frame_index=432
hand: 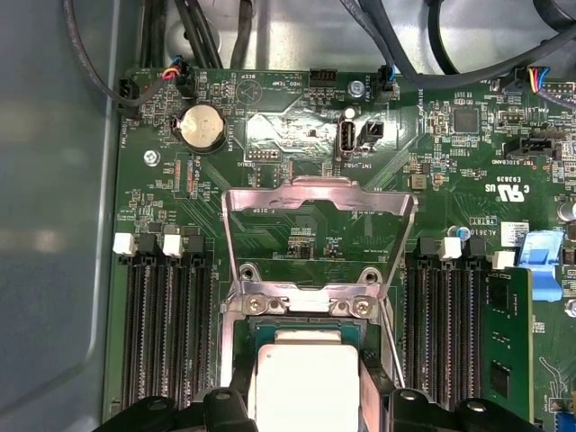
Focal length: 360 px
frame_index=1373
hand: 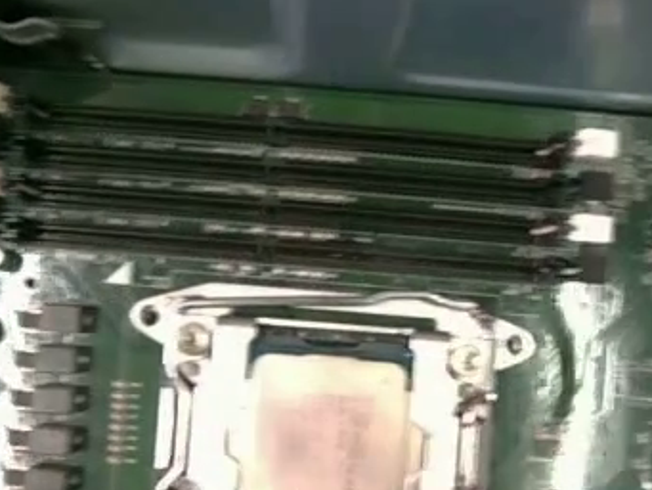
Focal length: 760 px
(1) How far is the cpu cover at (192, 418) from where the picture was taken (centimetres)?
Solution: 18.6 cm.
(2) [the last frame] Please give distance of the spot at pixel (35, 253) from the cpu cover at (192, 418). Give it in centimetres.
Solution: 5.9 cm.
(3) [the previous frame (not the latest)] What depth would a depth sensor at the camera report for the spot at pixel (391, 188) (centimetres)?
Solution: 16.5 cm.
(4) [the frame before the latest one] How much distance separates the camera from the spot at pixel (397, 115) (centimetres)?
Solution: 16.7 cm.
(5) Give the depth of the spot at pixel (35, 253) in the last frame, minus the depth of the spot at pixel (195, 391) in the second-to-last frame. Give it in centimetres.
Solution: 3.7 cm.
